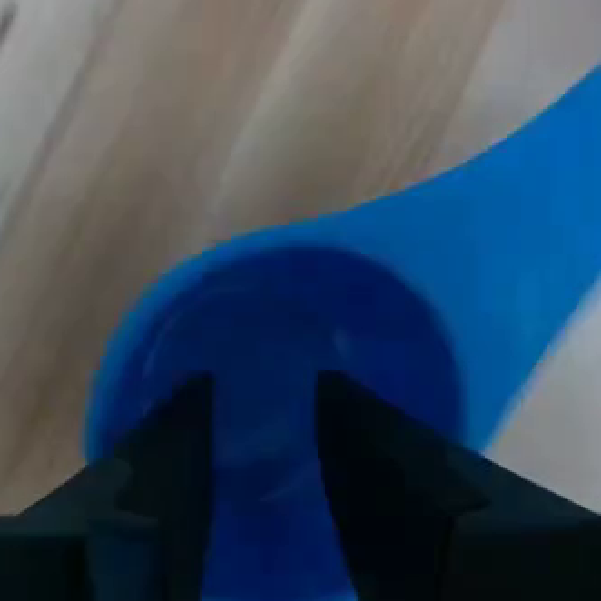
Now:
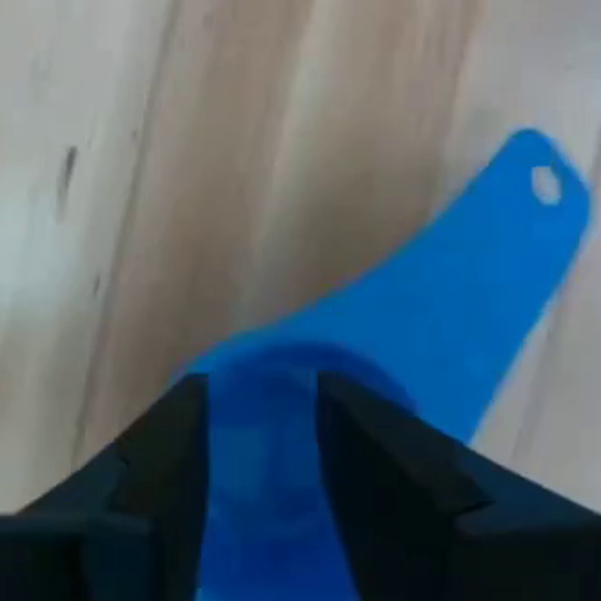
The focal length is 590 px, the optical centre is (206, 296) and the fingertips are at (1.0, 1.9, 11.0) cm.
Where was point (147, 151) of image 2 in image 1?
[107, 43]
